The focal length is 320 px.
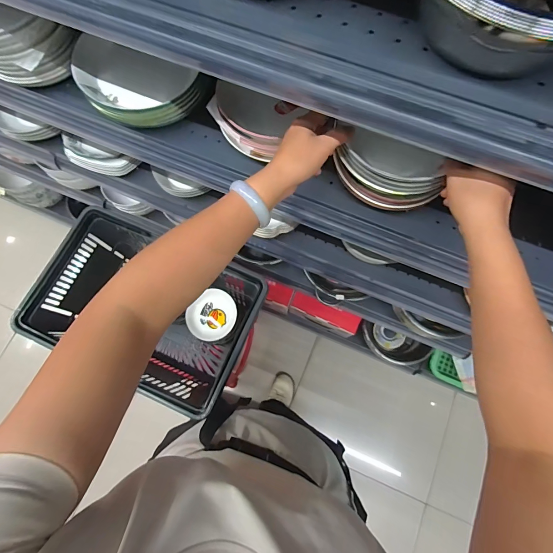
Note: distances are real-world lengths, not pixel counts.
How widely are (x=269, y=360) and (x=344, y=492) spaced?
920 millimetres

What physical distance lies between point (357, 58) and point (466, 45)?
9.1 cm

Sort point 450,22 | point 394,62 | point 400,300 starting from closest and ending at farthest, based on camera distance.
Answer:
1. point 450,22
2. point 394,62
3. point 400,300

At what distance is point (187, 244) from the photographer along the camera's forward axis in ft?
1.05

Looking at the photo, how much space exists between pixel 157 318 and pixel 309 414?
1.10 metres

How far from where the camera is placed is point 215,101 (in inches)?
18.53

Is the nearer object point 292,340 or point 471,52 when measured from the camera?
point 471,52

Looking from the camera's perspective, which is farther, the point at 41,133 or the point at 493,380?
the point at 41,133

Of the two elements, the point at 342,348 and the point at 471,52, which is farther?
the point at 342,348

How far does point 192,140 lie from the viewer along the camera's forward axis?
1.833 ft

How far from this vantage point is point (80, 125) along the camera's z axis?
0.64 m

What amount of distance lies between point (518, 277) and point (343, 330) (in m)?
0.80

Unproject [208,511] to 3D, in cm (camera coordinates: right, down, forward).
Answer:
(-5.0, 17.4, 23.8)

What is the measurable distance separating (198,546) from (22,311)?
2.176 feet

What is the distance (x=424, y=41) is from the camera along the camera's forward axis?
280 mm

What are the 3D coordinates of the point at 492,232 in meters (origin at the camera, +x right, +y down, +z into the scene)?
(0.203, -0.042, 0.302)

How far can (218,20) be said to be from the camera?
30.2 cm

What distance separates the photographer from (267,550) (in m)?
0.22

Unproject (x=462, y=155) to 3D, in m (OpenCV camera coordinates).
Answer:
(0.214, -0.139, 0.369)

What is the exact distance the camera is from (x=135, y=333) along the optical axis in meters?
0.29

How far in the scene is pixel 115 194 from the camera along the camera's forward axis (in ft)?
3.03

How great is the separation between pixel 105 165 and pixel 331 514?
2.536 feet

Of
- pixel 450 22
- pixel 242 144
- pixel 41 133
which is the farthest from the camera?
pixel 41 133
